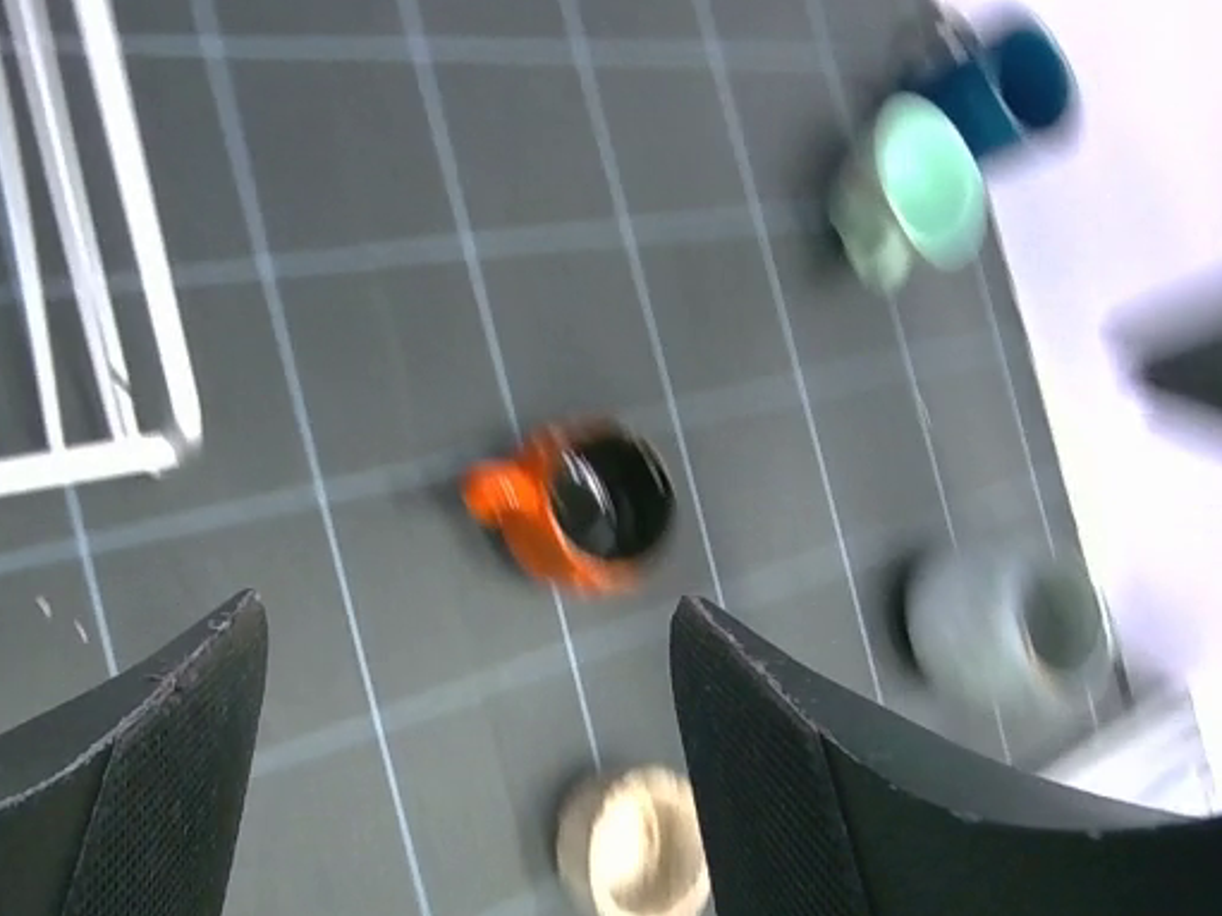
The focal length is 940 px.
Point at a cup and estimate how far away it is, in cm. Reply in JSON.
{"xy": [907, 192], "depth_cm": 59.9}
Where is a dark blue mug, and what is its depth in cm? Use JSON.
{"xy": [1003, 84], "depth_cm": 63.1}
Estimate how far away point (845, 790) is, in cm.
7.8
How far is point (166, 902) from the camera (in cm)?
9.9
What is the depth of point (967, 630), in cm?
54.1
